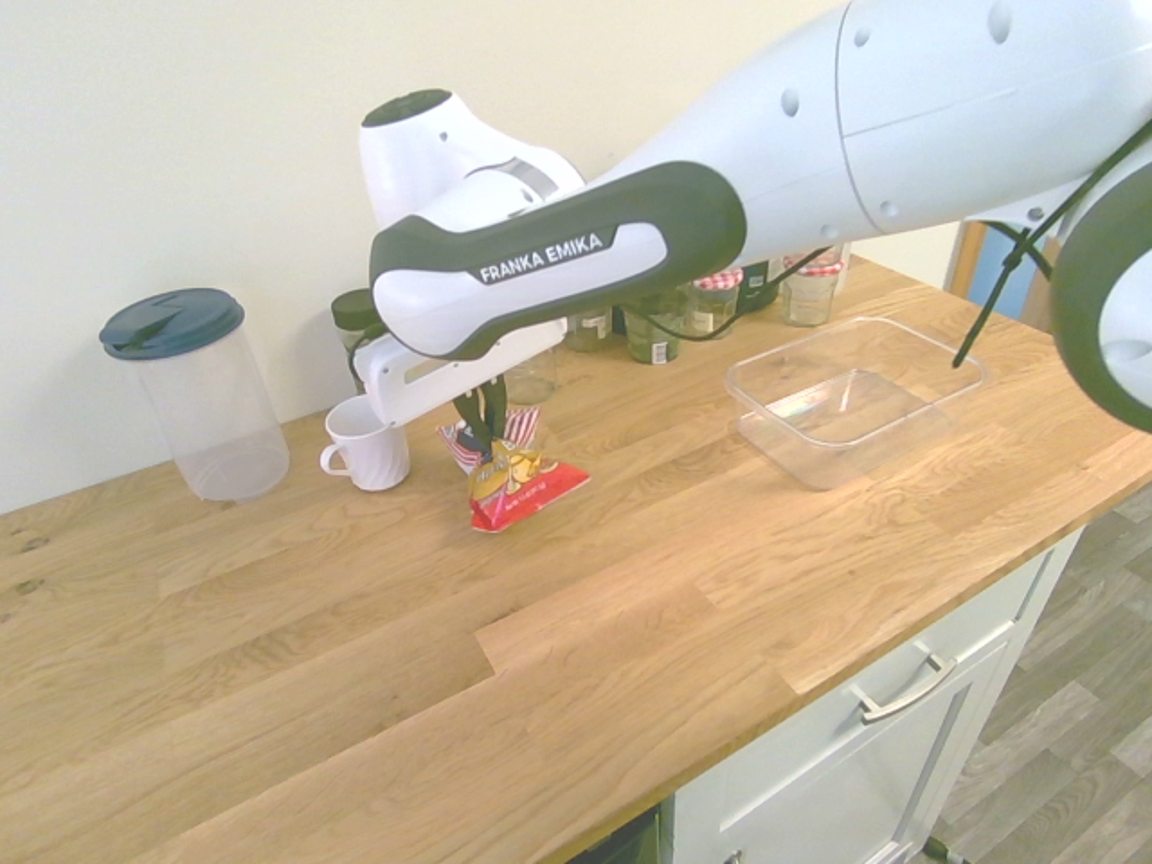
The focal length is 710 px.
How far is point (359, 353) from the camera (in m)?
0.590
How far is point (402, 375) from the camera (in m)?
0.610
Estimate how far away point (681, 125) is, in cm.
34.8
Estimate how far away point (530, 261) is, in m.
0.387
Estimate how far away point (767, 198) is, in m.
0.336
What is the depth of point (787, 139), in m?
0.322
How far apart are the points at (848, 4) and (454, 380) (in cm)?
42.8
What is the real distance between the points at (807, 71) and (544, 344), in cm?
40.4
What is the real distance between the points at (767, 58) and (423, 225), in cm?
21.5
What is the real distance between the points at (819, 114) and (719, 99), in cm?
5.1
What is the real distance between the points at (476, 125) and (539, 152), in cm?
4.7
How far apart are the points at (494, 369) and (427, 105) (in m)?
0.246
